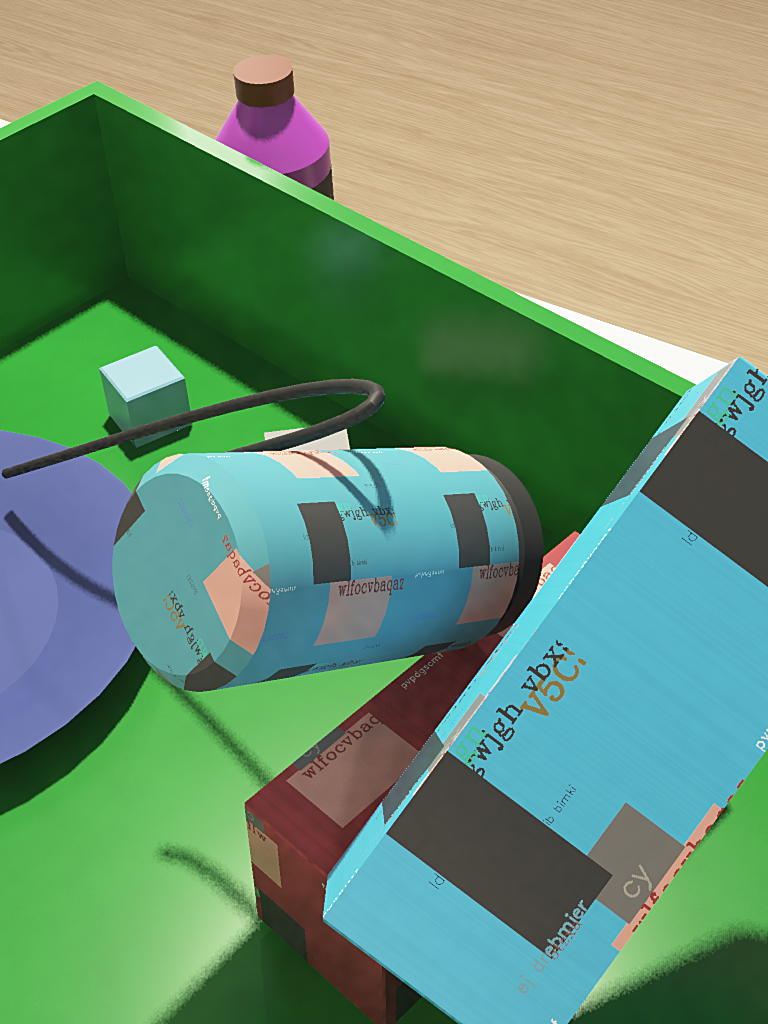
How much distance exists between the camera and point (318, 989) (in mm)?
591

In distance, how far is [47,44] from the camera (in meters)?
2.766

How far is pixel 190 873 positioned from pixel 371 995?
0.100 metres

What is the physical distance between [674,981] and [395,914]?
17.6 centimetres

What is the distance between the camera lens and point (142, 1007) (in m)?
0.589

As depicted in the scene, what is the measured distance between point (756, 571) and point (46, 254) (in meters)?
0.526

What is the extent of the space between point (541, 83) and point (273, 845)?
2208mm

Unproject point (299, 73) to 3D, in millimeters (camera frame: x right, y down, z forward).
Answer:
(-139, -723, 2651)

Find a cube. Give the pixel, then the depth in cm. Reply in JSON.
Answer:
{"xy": [144, 392], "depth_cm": 79.7}

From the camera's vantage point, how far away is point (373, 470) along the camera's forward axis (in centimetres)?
53.4

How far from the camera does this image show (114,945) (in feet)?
1.995

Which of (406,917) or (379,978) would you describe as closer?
(406,917)

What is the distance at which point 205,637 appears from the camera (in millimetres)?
492

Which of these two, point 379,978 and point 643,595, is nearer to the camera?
point 643,595

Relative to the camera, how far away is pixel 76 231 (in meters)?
0.881

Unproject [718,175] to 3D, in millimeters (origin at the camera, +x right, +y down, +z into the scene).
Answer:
(493, -496, 2371)

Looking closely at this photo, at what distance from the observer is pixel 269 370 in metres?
0.857

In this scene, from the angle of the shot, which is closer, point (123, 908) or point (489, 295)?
point (123, 908)
